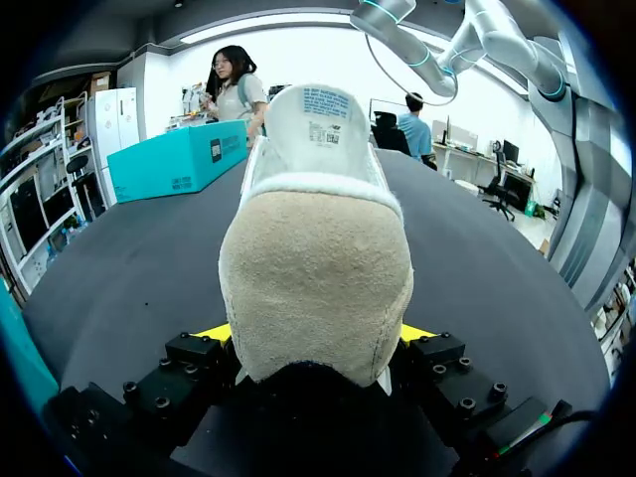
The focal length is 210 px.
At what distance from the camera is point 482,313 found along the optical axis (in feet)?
0.458

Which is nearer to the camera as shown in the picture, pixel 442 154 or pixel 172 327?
pixel 172 327

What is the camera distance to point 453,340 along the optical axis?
0.063 meters

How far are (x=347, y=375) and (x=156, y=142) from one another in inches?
19.21

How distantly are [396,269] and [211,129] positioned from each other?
1.648ft

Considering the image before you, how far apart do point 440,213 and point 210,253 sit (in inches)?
13.79

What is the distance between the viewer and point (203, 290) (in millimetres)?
165

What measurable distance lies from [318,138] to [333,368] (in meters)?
0.117

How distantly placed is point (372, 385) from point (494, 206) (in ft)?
12.223

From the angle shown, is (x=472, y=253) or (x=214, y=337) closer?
(x=214, y=337)

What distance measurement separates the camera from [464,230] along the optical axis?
0.874 feet

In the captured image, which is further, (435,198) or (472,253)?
(435,198)

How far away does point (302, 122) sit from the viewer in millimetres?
108

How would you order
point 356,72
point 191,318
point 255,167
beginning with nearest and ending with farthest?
point 255,167 → point 191,318 → point 356,72

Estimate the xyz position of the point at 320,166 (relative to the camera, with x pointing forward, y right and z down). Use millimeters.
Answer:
(121, 2, -47)

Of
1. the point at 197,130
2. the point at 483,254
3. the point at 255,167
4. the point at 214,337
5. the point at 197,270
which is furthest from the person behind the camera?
the point at 197,130

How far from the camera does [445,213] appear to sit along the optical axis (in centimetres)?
31.3

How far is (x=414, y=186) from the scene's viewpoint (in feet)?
1.395

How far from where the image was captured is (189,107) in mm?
2361

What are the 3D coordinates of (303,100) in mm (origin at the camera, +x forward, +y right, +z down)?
(100, -7, -82)

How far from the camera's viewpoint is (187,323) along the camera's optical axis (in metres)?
0.134

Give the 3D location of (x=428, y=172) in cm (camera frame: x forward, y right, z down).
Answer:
(57.5, 35.9, -22.8)

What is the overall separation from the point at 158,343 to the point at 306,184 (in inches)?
6.38
